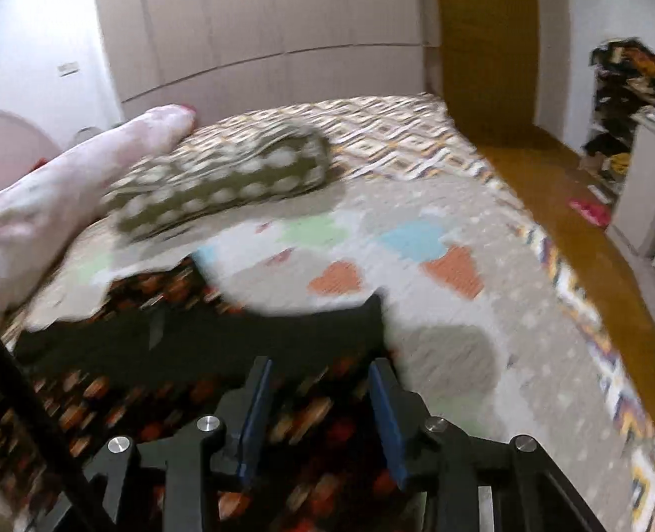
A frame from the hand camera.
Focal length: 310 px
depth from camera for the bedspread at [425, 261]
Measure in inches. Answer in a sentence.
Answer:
The range from the camera to the bedspread at [425, 261] is 13.8 in.
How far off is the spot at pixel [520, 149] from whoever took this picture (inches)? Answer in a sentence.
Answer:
From the viewpoint of this photo, the spot at pixel [520, 149] is 81.5 in away.
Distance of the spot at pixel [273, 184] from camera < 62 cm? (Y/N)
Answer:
Y
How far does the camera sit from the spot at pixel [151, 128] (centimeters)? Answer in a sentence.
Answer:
The spot at pixel [151, 128] appears at a camera distance of 82.4 cm.
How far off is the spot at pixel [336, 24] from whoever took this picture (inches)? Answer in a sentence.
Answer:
The spot at pixel [336, 24] appears at a camera distance of 56.3 in.
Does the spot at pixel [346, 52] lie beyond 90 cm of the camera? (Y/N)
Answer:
Y
